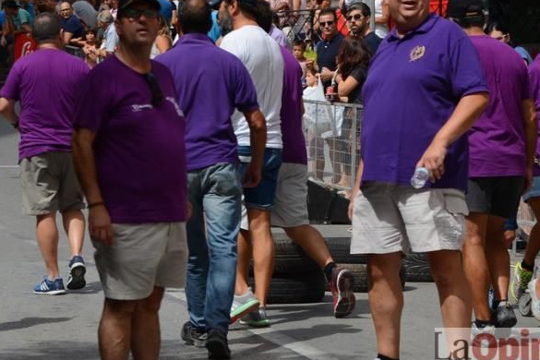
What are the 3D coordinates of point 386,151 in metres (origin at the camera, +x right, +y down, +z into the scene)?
(0.54, -0.13, 6.76)

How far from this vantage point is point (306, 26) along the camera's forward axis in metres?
25.9

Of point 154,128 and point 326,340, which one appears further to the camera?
point 326,340

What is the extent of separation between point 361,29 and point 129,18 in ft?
24.7

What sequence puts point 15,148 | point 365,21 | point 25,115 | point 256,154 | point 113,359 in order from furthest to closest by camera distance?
point 15,148 > point 365,21 > point 25,115 > point 256,154 > point 113,359

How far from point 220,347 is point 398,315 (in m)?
1.26

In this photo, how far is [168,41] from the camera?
11.9 m

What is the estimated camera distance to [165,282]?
646cm

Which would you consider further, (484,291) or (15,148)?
(15,148)

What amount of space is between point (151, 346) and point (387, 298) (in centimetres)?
120

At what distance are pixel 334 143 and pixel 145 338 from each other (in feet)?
27.5

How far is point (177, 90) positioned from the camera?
7936 millimetres

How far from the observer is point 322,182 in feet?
48.9

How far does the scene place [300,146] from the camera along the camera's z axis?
9.32 metres

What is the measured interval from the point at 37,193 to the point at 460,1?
3613 mm

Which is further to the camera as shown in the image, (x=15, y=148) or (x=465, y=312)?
(x=15, y=148)

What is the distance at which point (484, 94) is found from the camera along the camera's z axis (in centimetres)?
669

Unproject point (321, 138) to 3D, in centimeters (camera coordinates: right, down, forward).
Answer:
(53, -43, 1490)

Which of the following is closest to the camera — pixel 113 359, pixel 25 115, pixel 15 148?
pixel 113 359

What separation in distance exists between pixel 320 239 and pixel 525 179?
1.70 m

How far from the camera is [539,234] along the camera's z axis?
31.9 ft

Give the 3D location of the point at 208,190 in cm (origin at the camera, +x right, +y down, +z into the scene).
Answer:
(-34, 6, 798)

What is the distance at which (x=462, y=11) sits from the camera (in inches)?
329
